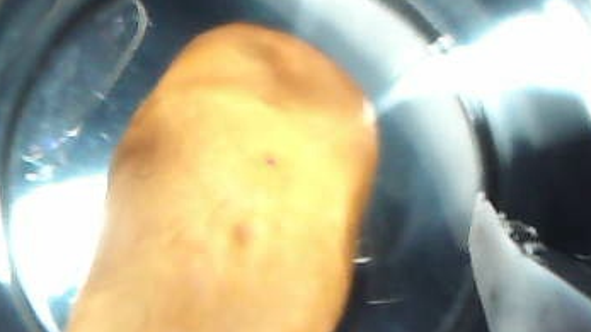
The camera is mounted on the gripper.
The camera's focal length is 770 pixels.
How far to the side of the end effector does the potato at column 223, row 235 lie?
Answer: Right by 0.2 centimeters.
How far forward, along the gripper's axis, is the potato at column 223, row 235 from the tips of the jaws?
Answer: Approx. 1.2 centimeters.
